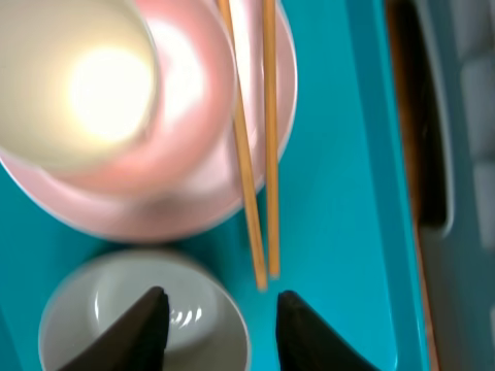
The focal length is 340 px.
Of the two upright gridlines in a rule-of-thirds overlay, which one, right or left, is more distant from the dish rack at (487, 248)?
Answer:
left
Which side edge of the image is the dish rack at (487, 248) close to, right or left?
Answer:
right
